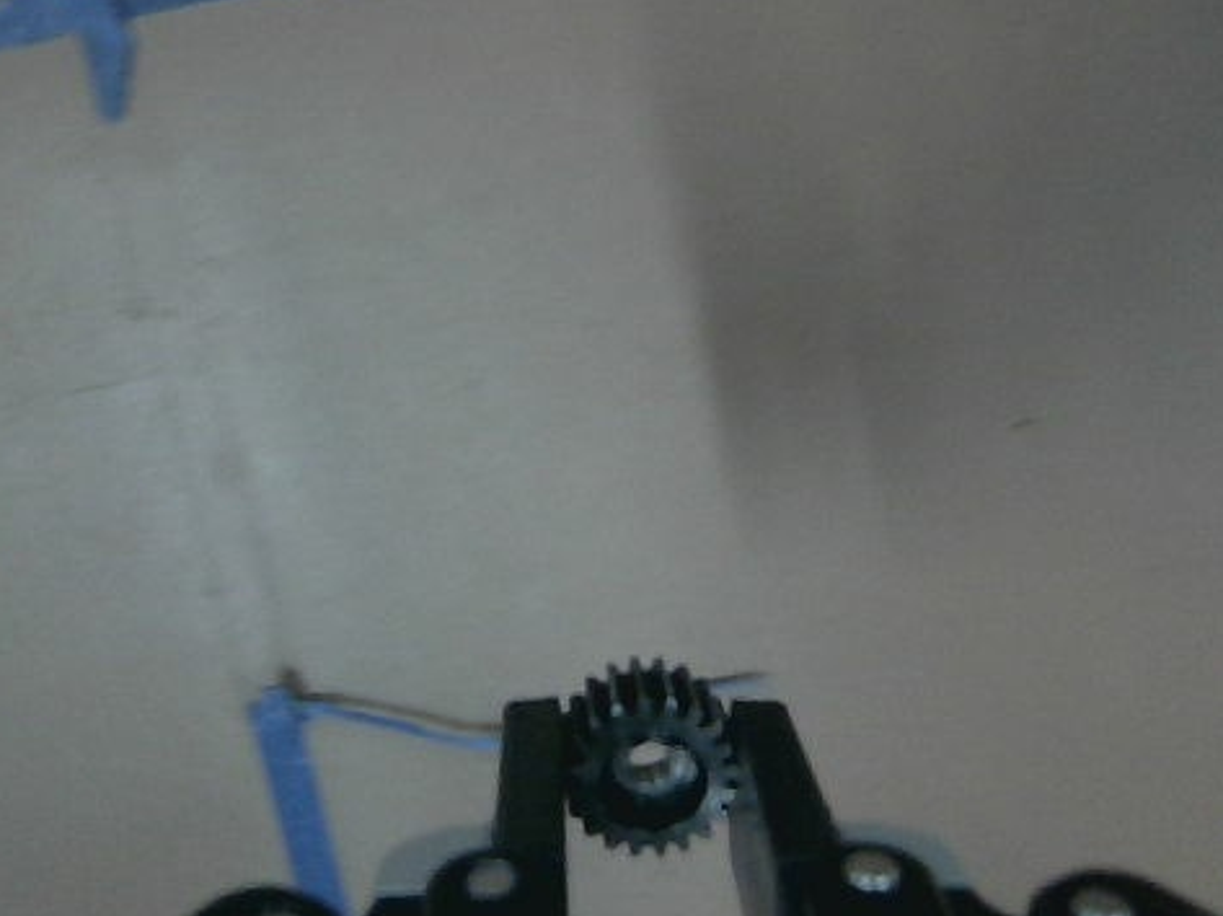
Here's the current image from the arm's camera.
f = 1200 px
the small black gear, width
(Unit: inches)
0.7
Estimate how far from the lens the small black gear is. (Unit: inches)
5.8
